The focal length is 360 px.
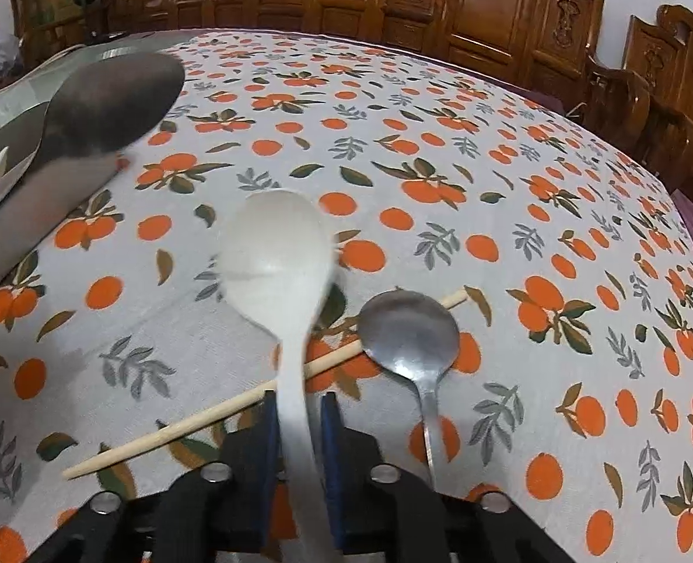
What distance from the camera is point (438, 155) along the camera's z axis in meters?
0.264

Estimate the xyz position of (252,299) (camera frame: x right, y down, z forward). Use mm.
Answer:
(-40, 8, 151)

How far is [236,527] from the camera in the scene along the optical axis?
0.194 feet

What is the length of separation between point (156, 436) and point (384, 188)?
0.614ft

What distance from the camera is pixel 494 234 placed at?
20.9 cm

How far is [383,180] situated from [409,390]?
0.141m

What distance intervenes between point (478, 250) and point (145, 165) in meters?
0.229

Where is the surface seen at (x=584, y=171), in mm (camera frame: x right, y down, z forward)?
(260, -123, 315)

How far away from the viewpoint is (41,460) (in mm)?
91

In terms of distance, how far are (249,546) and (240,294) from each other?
0.110 meters

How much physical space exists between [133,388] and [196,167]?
6.23 inches

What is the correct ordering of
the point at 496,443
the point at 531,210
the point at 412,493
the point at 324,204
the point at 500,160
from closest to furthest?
the point at 412,493 < the point at 496,443 < the point at 324,204 < the point at 531,210 < the point at 500,160

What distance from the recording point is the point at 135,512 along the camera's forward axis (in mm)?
57

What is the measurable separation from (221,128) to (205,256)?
14.8cm

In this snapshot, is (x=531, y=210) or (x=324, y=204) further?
(x=531, y=210)

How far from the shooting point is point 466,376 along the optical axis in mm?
144

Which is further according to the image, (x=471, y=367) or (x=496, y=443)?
(x=471, y=367)

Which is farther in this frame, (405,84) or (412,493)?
(405,84)

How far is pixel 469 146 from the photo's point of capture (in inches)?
11.24

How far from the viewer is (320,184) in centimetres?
21.8

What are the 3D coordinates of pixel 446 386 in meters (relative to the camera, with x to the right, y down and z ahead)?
(0.042, 0.042, 0.140)

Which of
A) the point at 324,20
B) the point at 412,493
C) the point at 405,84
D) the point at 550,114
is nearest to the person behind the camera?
the point at 412,493

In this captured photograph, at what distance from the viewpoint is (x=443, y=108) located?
0.340 m
